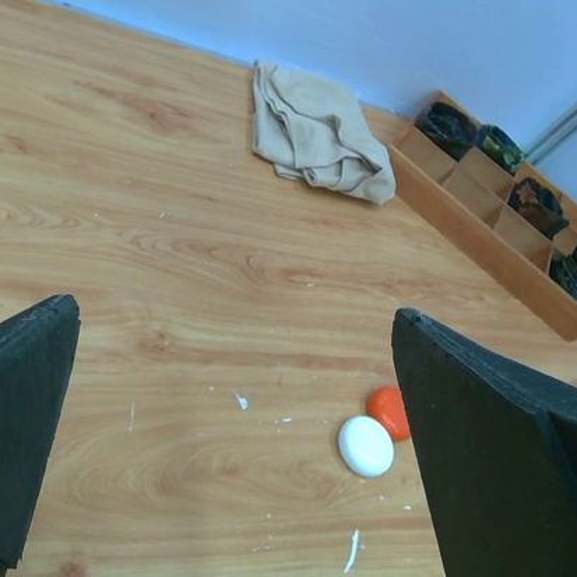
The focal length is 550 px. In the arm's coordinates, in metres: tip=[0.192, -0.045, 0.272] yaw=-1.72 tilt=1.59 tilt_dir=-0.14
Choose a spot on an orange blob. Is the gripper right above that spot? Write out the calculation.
Orange blob: pixel (384, 403)
Where the gripper would land: (50, 531)
Offset right in the image ≈ 0.258 m
Offset up in the image ≈ 0.131 m
Image right, in the arm's axes = (cos(yaw), sin(yaw)) = (cos(-1.72), sin(-1.72)) = (-0.149, -0.989)
Image up, in the arm's axes = (-sin(yaw), cos(yaw)) = (0.989, -0.149)
Move = offset right × image right + offset up × image up = 0.258 × (-0.149, -0.989) + 0.131 × (0.989, -0.149) = (0.091, -0.275) m
Target = tip + move = (0.192, -0.045) + (0.091, -0.275) = (0.283, -0.320) m
Length of the move = √(0.091² + (-0.275)²) = 0.290 m
Lined up (within 0.02 m)? 0.290 ≥ 0.02, so no
